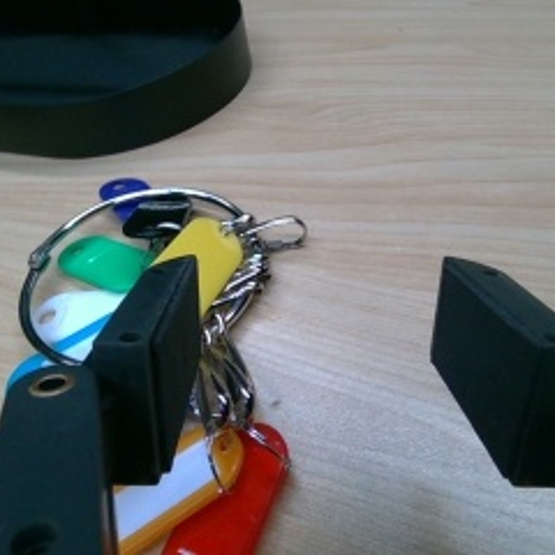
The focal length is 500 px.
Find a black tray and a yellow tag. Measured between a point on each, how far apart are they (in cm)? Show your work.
Black tray: at (45, 77), depth: about 33.1 cm
Yellow tag: at (200, 241), depth: about 16.3 cm
Gap across the image: about 17.6 cm
Depth gap = 33.1 - 16.3 = 16.8 cm
Total distance = sqrt(gap across the image^2 + depth gap^2) = sqrt(17.6^2 + 16.8^2) = 24.3 cm
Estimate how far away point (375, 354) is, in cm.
14.9
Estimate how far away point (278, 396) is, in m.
0.144
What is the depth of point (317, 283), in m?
0.172
